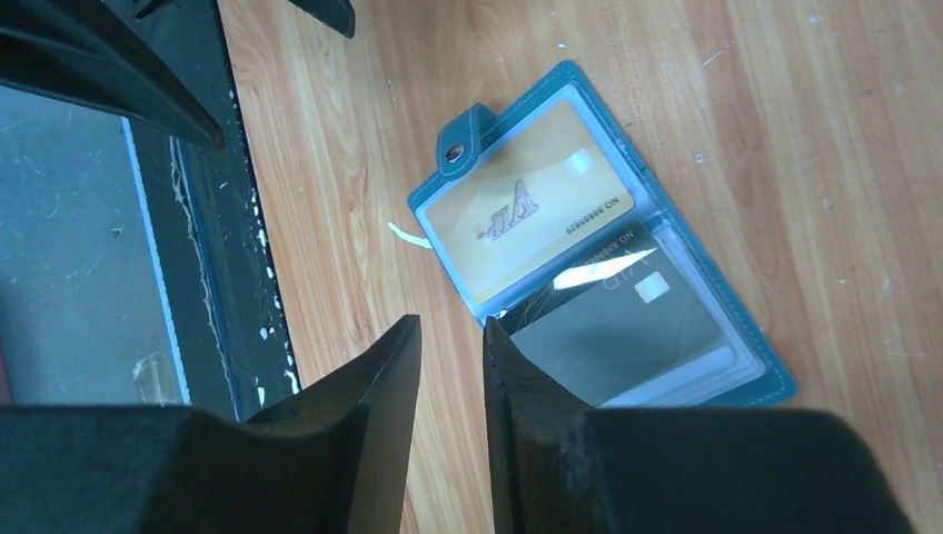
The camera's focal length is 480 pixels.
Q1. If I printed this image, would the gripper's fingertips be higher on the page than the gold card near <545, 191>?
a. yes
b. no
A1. b.

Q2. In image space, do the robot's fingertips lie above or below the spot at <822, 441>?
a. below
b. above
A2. b.

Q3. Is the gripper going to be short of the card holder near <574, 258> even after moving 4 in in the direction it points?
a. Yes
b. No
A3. b.

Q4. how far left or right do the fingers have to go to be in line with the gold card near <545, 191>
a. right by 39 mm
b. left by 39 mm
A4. a.

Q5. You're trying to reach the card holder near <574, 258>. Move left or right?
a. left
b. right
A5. b.

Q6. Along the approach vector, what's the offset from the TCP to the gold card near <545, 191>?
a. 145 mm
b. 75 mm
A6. b.

